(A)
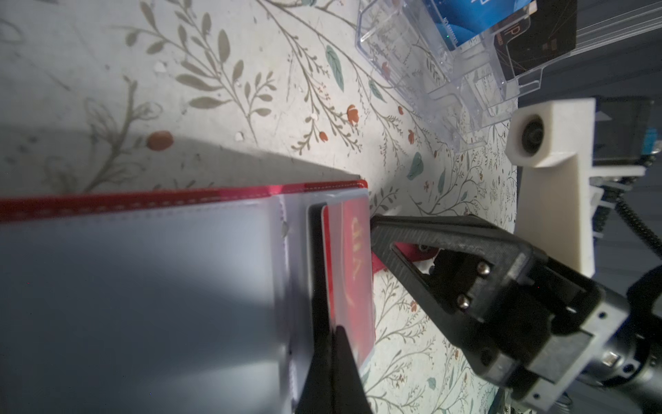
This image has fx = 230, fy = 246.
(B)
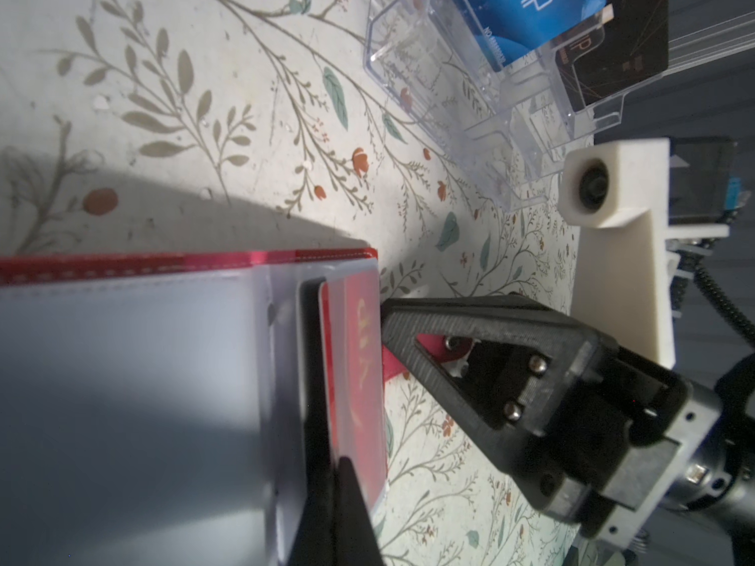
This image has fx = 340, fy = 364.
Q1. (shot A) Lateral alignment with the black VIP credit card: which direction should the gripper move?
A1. Right

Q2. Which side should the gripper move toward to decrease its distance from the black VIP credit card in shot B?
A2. Right

